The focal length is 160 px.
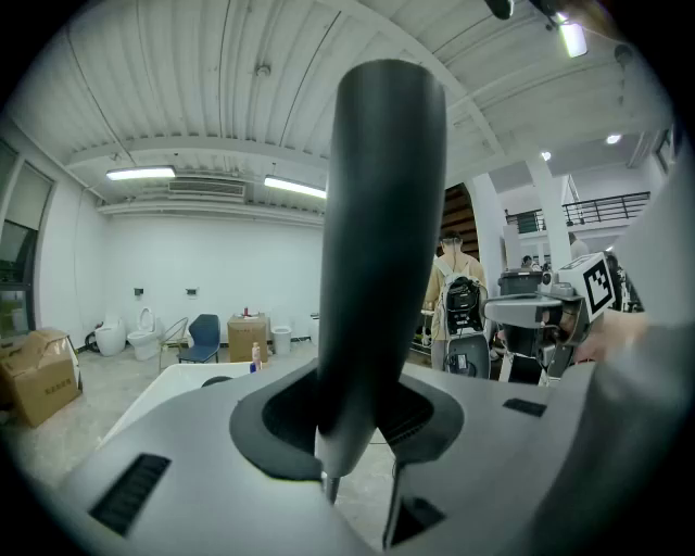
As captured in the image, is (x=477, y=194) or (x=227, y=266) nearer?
(x=477, y=194)

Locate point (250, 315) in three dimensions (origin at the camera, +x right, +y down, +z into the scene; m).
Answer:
(-1.595, 0.615, 2.598)

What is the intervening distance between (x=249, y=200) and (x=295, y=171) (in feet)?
4.341

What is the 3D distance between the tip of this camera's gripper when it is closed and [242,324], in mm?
2499

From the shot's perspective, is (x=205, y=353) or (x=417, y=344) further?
(x=417, y=344)

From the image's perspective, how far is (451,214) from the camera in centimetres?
266.1

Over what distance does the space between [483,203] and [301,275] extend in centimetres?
326.4

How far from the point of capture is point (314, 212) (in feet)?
11.184

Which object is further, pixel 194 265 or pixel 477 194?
pixel 194 265

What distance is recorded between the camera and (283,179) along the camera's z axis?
5.867 feet

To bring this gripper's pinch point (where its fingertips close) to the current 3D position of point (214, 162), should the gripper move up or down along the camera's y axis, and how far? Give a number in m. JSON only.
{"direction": "up", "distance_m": 1.646}

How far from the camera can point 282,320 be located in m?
2.831

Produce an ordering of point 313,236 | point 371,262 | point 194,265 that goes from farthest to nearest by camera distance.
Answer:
point 313,236
point 194,265
point 371,262

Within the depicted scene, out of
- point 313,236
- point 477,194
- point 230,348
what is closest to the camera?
point 477,194

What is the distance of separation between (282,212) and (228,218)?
1.033 metres

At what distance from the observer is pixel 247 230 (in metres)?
2.773

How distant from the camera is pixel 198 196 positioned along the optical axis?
1882 mm

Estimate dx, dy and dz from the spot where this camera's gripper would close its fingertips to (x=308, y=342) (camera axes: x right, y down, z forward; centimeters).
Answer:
(-66.3, 118.6, 297.7)

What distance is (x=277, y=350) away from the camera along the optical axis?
8.245ft

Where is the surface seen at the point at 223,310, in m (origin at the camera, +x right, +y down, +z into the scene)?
(-2.123, 0.534, 2.525)

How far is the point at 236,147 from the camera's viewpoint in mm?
1312

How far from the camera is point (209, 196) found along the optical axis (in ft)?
6.464

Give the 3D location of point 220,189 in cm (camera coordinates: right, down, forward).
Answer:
(-181.1, -136.3, 193.1)

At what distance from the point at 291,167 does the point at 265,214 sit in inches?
38.25

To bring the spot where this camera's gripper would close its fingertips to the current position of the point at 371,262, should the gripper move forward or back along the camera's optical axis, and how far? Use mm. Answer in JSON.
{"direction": "back", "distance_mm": 62}

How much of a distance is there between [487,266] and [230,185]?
11.822 feet

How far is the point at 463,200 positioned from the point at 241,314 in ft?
14.155
